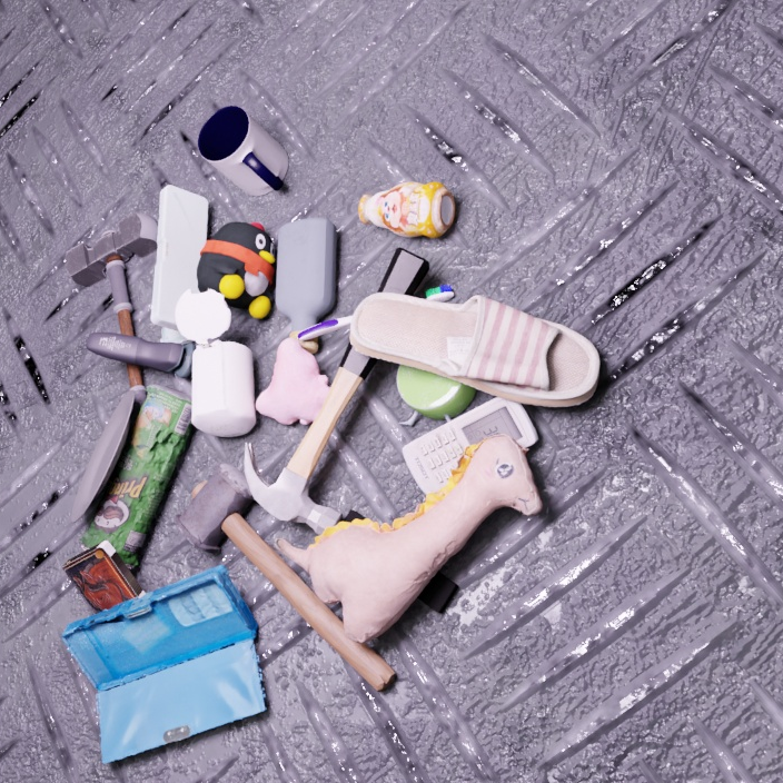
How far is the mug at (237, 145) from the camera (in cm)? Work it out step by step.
Edge pixels: (207, 119), (283, 189)
Real size parallel to the image plane: about 13.1 cm
Size in pixels = sqrt((283 - 207)^2 + (189 - 119)^2) = 103 px
Focal length: about 1020 px
Depth = focal length * real size / size in pixels = 1020 * 13.1 / 103 = 129.7 cm
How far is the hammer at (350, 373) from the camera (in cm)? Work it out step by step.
Edge pixels: (399, 248), (301, 523)
Real size parallel to the image plane: about 32.5 cm
Size in pixels = sqrt((399 - 301)^2 + (523 - 248)^2) = 292 px
Depth = focal length * real size / size in pixels = 1020 * 32.5 / 292 = 113.5 cm
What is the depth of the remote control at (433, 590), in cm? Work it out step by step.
Edge pixels: (340, 520), (452, 602)
Real size parallel to the image plane: about 14.7 cm
Size in pixels = sqrt((452 - 340)^2 + (602 - 520)^2) = 139 px
Depth = focal length * real size / size in pixels = 1020 * 14.7 / 139 = 107.9 cm
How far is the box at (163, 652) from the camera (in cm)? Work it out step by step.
Edge pixels: (89, 679), (256, 621)
Real size parallel to the image plane: about 20.3 cm
Size in pixels = sqrt((256 - 89)^2 + (679 - 621)^2) = 177 px
Depth = focal length * real size / size in pixels = 1020 * 20.3 / 177 = 117.0 cm
